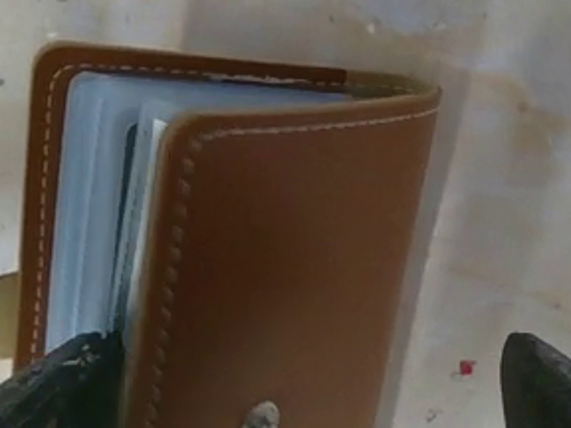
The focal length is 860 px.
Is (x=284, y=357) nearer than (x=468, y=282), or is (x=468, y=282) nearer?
(x=284, y=357)

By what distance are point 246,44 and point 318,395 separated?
75 millimetres

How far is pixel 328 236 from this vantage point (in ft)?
0.447

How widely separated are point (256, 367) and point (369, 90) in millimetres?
67

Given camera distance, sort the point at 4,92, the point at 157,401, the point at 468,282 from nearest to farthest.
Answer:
the point at 157,401
the point at 468,282
the point at 4,92

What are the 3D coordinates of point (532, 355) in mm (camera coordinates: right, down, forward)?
(37, 21, 127)

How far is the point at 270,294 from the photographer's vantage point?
131 mm

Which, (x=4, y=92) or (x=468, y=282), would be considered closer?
(x=468, y=282)

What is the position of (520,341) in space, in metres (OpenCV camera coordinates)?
(0.039, 0.021, 0.139)

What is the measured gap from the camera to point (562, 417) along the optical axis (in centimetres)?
10.9

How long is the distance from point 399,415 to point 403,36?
0.083m

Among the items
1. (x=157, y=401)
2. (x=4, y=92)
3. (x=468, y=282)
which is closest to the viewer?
(x=157, y=401)

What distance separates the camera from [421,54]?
0.558 ft

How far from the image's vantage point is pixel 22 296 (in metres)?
0.156

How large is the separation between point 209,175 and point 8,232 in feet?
0.380

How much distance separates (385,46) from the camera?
0.564ft

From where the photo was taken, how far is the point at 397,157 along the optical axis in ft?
0.471

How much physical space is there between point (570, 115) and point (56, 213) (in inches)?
3.82

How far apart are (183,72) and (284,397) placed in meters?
0.059

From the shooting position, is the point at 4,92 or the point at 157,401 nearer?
the point at 157,401

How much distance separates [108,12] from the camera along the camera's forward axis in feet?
0.623

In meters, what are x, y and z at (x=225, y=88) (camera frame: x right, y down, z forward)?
(-0.010, -0.021, 0.147)

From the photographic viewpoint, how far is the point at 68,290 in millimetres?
148
